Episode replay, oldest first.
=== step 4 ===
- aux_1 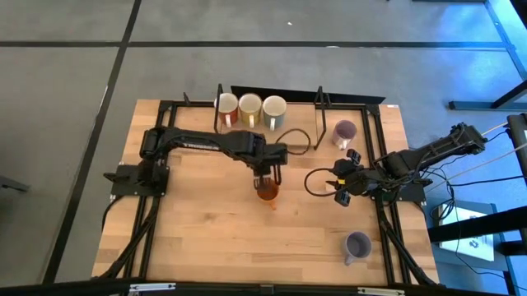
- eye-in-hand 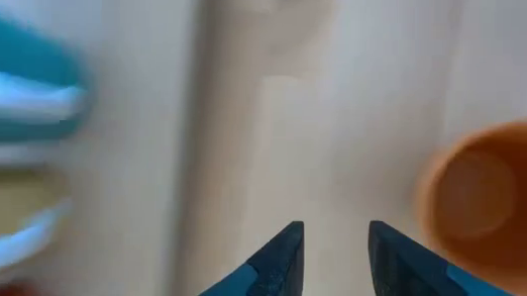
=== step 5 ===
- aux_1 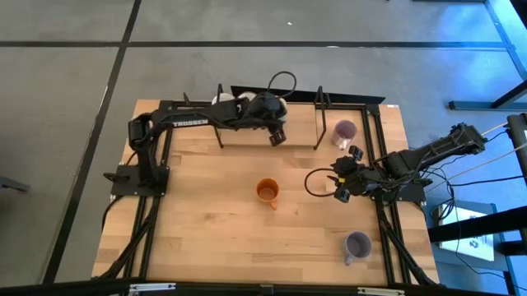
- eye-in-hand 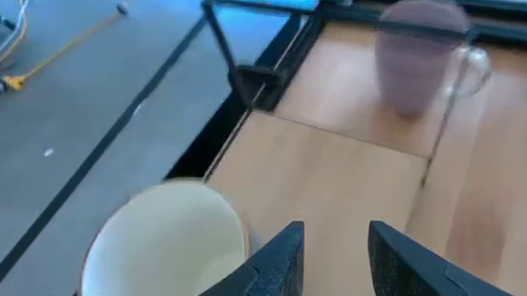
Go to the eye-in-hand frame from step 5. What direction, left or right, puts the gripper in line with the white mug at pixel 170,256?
left
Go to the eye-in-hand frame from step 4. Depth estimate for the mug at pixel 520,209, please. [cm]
23.0 centimetres
